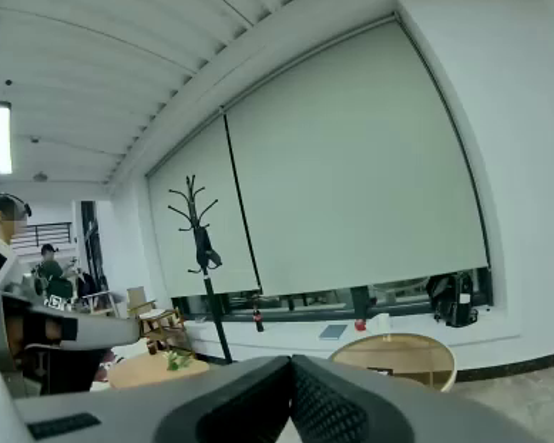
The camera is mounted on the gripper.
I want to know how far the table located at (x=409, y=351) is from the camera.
About 2.9 feet.
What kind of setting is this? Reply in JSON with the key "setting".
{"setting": "indoor room"}
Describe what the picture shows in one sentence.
A wide-angle view of a white-walled room with large pale window blinds pulled most of the way down, a black coat stand, some wooden furniture, people on the left, and a dark gripper at the bottom.
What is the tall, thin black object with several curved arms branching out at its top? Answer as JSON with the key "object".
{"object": "coat stand"}
